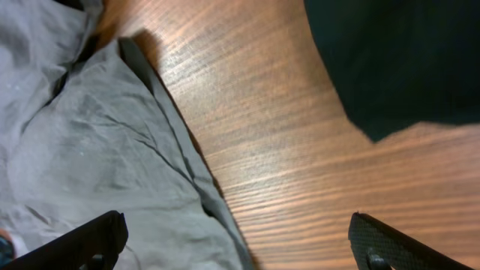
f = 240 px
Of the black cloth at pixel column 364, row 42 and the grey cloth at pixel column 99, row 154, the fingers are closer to the black cloth.
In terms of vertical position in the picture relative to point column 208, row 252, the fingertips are further up.
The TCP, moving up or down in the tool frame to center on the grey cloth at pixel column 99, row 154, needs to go 2.3 inches down.
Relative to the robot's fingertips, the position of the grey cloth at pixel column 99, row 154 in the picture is higher.
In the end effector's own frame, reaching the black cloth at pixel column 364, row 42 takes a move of 2.6 inches right, 2.5 inches up and 2.4 inches forward.
